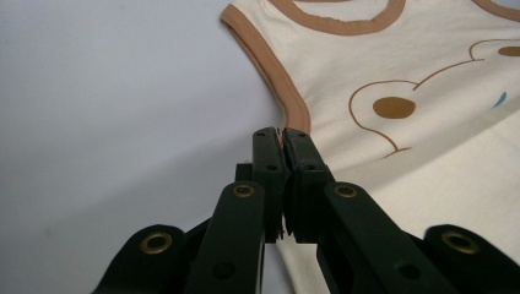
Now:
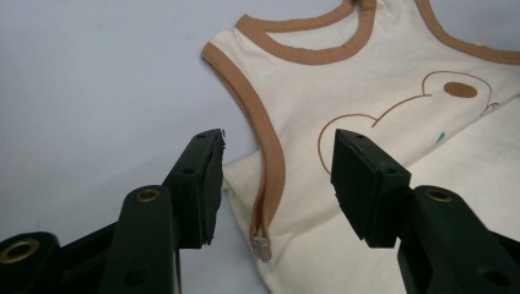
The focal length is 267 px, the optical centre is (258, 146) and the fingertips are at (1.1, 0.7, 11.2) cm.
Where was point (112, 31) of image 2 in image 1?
out of view
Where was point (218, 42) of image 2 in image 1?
[240, 5]
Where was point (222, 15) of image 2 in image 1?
out of view
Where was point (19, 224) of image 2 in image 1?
[28, 231]
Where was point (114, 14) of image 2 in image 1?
out of view
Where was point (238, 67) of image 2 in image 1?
[260, 33]
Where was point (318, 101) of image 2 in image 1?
[348, 68]
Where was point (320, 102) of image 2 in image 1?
[350, 69]
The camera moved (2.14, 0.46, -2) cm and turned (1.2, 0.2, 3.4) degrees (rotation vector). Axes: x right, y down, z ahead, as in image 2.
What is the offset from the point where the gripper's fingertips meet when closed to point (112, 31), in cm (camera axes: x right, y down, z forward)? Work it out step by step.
In image 1: out of view, so can't triangulate
Estimated depth ~ 18.9 cm
Right of the camera ~ -10.5 cm
Down from the camera ~ -8.3 cm
From the fingertips = (right, down, depth) - fingertips = (-10.5, -8.3, 18.9) - (1.1, 0.7, 11.2) = (-11.6, -9.0, 7.7) cm
Between the fingers? no
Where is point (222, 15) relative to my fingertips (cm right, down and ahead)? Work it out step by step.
In image 1: out of view, so can't triangulate
Estimated depth ~ 21.2 cm
Right of the camera = (x - centre x) * depth / focal length = (222 - 258) * 21.2 / 267 = -2.9 cm
Down from the camera = (y - centre y) * depth / focal length = (15 - 146) * 21.2 / 267 = -10.4 cm
From the fingertips = (right, down, depth) - fingertips = (-2.9, -10.4, 21.2) - (1.1, 0.7, 11.2) = (-4.0, -11.1, 10.0) cm
Between the fingers? no
